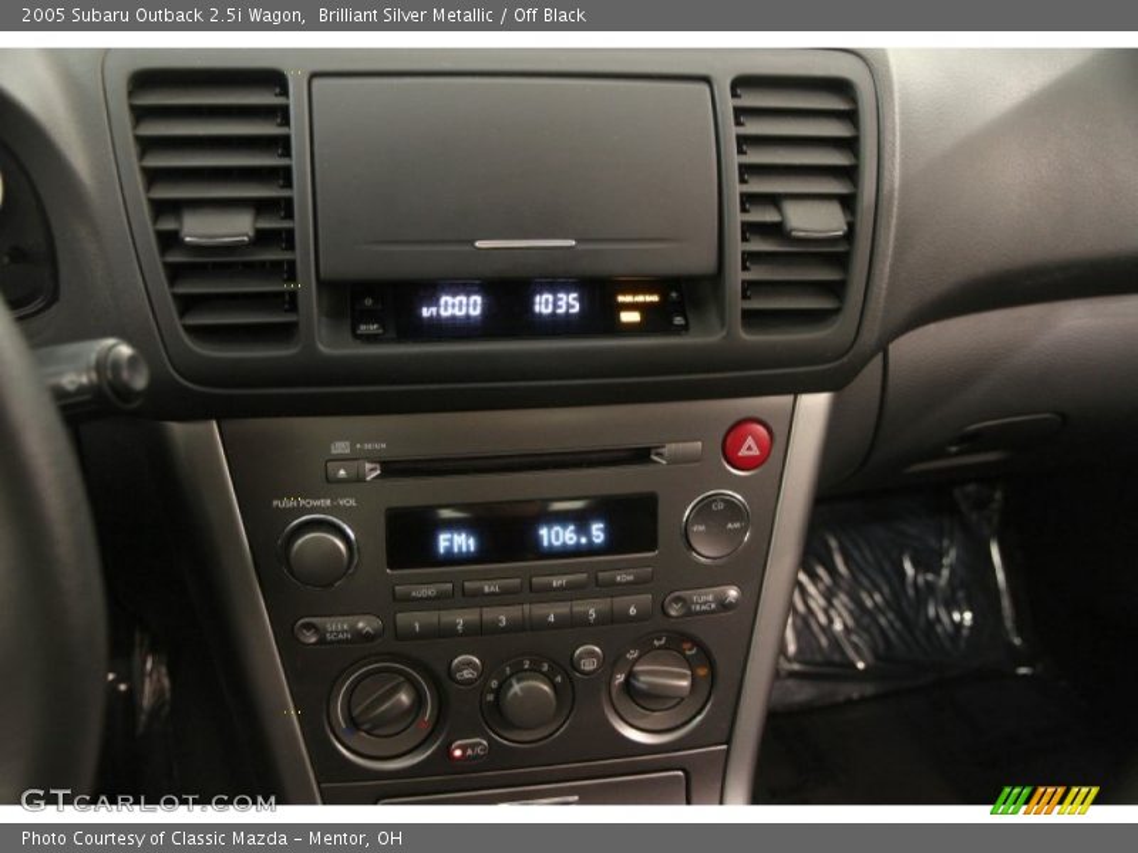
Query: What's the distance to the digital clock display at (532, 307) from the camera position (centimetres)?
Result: The digital clock display at (532, 307) sits about 80.0 cm away.
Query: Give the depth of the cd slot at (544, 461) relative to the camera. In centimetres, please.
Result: Around 83.2 cm.
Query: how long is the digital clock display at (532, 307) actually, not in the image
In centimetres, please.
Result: My estimate is 13.7 cm.
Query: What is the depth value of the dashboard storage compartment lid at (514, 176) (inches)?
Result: It's 30.6 in away.
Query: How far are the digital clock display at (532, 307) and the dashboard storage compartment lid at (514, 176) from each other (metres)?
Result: Best guess: 0.061 m.
